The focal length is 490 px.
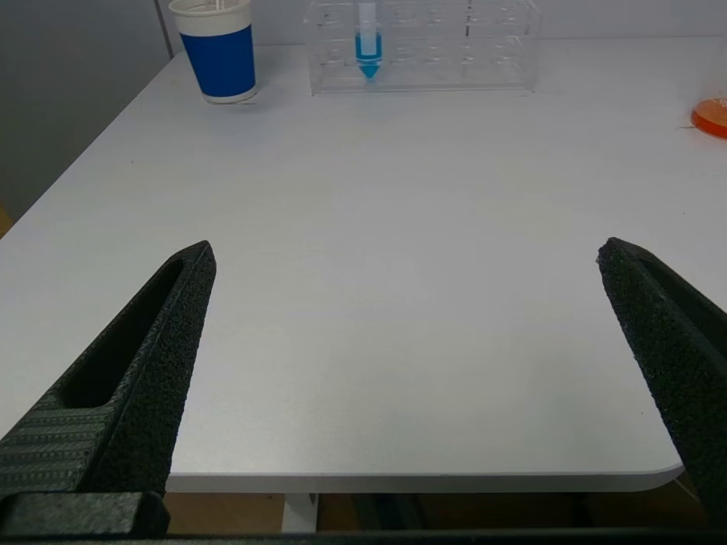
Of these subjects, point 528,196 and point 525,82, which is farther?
point 525,82

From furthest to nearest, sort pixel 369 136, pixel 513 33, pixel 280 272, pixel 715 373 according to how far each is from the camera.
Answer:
1. pixel 513 33
2. pixel 369 136
3. pixel 280 272
4. pixel 715 373

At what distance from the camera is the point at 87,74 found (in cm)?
77.1

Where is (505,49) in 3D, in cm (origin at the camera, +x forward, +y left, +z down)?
(56.1, -16.6, -26.0)

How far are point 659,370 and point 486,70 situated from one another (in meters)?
0.517

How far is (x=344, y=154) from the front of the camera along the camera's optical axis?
424mm

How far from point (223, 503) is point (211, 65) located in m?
0.417

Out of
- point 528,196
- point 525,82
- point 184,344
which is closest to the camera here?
point 184,344

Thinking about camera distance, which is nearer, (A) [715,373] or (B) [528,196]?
(A) [715,373]

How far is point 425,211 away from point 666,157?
21.5 cm

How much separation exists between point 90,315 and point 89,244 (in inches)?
2.99

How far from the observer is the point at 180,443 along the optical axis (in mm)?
227

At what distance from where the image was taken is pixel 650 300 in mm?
97

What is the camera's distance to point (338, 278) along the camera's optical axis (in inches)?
12.06

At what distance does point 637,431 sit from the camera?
0.218 m

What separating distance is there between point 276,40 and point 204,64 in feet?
0.703

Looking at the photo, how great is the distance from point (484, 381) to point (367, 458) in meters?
0.070

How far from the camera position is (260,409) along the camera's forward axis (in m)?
0.239

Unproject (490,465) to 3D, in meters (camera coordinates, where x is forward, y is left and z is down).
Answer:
(0.211, -0.055, 0.084)

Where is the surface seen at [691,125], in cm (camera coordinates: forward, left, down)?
(43.5, -30.0, -13.5)

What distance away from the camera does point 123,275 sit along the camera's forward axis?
320 mm

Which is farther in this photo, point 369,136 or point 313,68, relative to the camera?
point 313,68

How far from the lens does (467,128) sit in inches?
17.75
